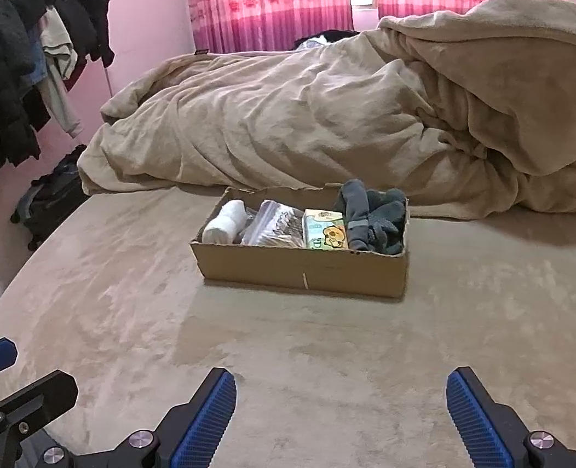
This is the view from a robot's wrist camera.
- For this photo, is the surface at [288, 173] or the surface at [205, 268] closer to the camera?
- the surface at [205, 268]
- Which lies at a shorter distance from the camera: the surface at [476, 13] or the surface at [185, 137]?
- the surface at [476, 13]
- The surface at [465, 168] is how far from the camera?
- approx. 47.4 cm
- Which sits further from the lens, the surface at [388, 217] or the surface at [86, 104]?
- the surface at [86, 104]
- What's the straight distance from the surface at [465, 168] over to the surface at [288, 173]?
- approx. 28.6 cm
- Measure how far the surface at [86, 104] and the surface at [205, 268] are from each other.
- approx. 184.7 cm
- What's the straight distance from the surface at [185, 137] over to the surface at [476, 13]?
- approx. 52.8 cm
